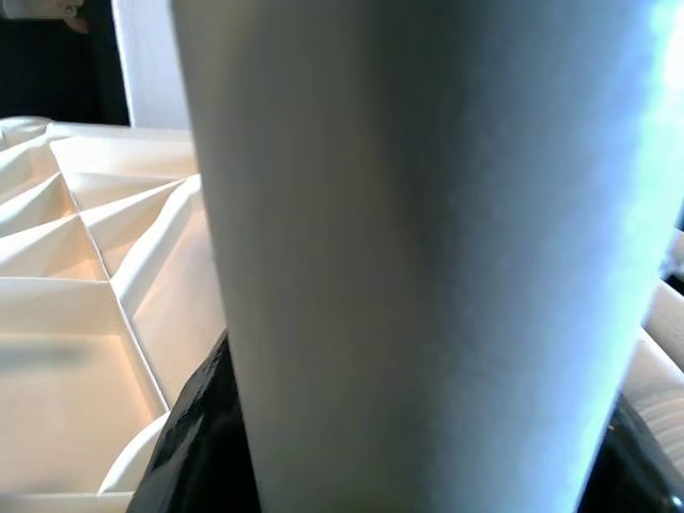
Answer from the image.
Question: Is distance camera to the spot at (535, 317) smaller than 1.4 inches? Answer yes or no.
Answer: no

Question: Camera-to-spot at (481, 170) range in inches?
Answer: 1.8 inches

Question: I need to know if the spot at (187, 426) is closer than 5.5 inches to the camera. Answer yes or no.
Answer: yes

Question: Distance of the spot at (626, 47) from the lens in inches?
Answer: 1.7 inches

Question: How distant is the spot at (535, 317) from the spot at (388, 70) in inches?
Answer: 1.3 inches

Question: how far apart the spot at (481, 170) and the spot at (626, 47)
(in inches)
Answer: 0.7 inches

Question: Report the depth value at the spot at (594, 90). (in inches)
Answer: 1.7 inches

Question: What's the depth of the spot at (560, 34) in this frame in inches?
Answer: 1.7 inches

